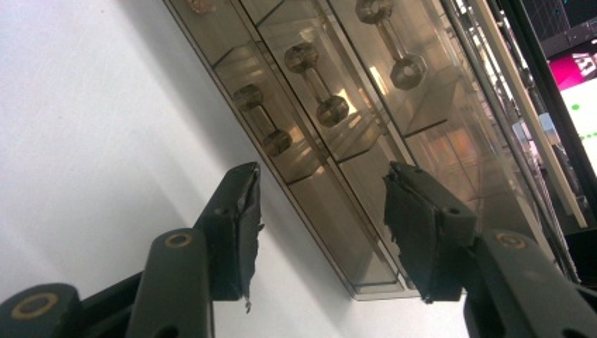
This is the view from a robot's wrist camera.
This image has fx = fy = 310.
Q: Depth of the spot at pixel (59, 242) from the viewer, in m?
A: 0.093 m
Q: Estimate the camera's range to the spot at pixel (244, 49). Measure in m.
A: 0.140 m
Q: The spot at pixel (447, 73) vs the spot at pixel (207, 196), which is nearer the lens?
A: the spot at pixel (447, 73)
